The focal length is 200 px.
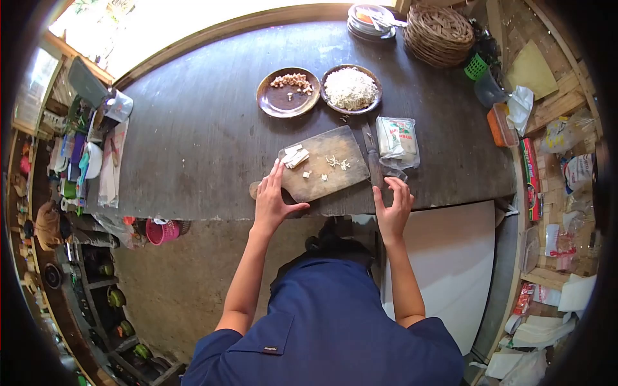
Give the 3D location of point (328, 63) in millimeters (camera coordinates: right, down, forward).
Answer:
(75, -413, 575)

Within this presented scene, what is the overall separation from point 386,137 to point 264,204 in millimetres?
363

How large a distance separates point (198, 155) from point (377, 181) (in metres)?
0.56

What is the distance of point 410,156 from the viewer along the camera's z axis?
0.49 m

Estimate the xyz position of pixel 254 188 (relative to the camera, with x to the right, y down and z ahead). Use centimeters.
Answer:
(-14.5, 0.7, 53.3)

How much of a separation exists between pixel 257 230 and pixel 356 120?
15.98 inches

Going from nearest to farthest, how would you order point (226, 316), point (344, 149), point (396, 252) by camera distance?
point (226, 316) → point (396, 252) → point (344, 149)

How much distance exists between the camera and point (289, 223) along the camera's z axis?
147.9 centimetres

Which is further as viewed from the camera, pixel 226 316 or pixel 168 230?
pixel 168 230

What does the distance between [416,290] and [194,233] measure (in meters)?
1.76

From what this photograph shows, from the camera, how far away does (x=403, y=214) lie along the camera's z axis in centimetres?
41.8

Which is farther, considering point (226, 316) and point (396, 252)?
point (396, 252)

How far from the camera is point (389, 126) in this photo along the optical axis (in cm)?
48.1

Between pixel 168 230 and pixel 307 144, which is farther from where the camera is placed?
pixel 168 230

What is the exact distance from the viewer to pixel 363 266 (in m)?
0.54

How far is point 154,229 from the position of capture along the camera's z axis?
4.534 ft

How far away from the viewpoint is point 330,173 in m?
0.52

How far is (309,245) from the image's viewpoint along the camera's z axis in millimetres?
1431

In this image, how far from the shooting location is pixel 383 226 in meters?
0.45

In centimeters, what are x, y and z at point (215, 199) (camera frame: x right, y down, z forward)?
(-27.8, 4.0, 55.7)

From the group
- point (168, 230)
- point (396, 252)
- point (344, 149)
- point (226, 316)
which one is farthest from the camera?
point (168, 230)

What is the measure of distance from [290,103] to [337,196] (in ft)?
1.00

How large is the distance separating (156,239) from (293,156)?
5.501 feet
